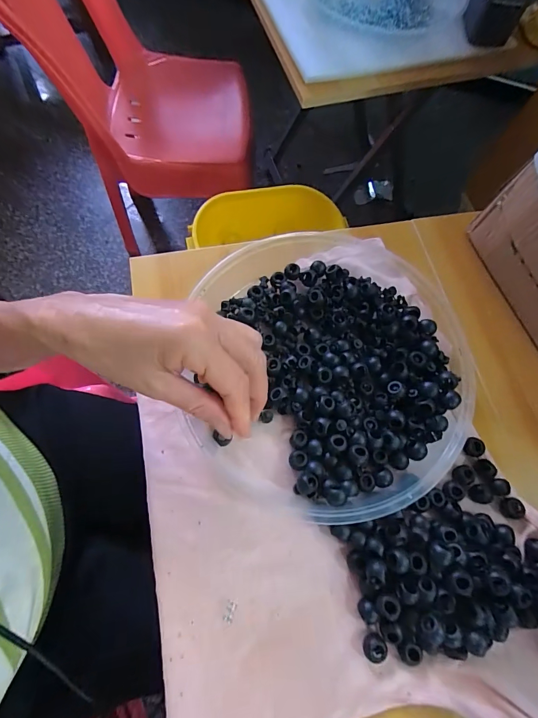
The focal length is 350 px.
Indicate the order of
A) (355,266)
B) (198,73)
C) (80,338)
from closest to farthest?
(80,338) → (355,266) → (198,73)

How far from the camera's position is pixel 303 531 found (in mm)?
264

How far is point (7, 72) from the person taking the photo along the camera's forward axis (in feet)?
3.714

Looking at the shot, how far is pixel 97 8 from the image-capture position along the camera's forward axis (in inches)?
26.14

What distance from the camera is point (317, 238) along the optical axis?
317 millimetres

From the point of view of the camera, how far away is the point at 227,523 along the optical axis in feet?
0.866

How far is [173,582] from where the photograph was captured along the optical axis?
0.248 metres

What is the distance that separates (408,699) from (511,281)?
13.45 inches

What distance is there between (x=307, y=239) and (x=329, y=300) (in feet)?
0.193

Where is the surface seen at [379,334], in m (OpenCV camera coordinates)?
(0.097, -0.021, 0.306)

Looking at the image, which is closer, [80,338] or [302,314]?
[80,338]

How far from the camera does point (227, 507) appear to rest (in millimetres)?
268

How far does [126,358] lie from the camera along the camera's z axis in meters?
0.201

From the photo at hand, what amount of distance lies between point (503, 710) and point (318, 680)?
121mm

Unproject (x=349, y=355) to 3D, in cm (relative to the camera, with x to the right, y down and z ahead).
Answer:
(7.0, -0.3, 30.1)

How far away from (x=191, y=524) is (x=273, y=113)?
1287 millimetres

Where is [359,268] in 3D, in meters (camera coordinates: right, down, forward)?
(0.091, -0.090, 0.350)

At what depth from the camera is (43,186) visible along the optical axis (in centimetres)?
99.0

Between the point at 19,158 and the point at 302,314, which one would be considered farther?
the point at 19,158

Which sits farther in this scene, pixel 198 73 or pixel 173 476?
pixel 198 73

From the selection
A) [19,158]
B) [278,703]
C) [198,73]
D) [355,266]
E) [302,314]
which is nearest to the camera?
[278,703]

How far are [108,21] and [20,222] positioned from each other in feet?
1.777

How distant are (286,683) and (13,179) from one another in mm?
1283
